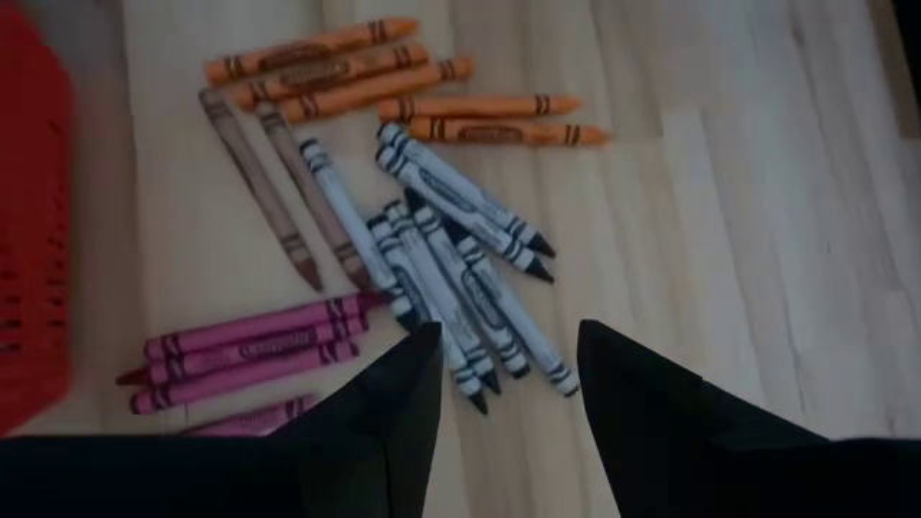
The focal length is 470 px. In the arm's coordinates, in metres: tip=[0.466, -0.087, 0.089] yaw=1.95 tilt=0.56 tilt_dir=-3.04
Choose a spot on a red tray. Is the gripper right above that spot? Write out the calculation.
Red tray: at (29, 216)
Where the gripper would land: (459, 342)
Offset right in the image ≈ -0.140 m
Offset up in the image ≈ 0.038 m
Image right, in the arm's axes = (cos(yaw), sin(yaw)) = (cos(1.95), sin(1.95)) = (-0.370, 0.929)
Image up, in the arm's axes = (-sin(yaw), cos(yaw)) = (-0.929, -0.370)
Move = offset right × image right + offset up × image up = -0.140 × (-0.370, 0.929) + 0.038 × (-0.929, -0.370) = (0.016, -0.144) m
New position = tip + move = (0.466, -0.087) + (0.016, -0.144) = (0.482, -0.231) m
Distance to move = √(0.016² + (-0.144)²) = 0.145 m
Lined up (within 0.02 m)? 0.145 ≥ 0.02, so no
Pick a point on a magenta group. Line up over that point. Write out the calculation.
Magenta group: at (245, 353)
Where the gripper would land: (459, 342)
Offset right in the image ≈ -0.080 m
Offset up in the image ≈ -0.005 m
Image right, in the arm's axes = (cos(yaw), sin(yaw)) = (cos(1.95), sin(1.95)) = (-0.370, 0.929)
Image up, in the arm's axes = (-sin(yaw), cos(yaw)) = (-0.929, -0.370)
Move = offset right × image right + offset up × image up = -0.080 × (-0.370, 0.929) + (-0.005) × (-0.929, -0.370) = (0.034, -0.072) m
New position = tip + move = (0.466, -0.087) + (0.034, -0.072) = (0.500, -0.159) m
Distance to move = √(0.034² + (-0.072)²) = 0.080 m
Already lined up (within 0.02 m)? 0.080 ≥ 0.02, so no
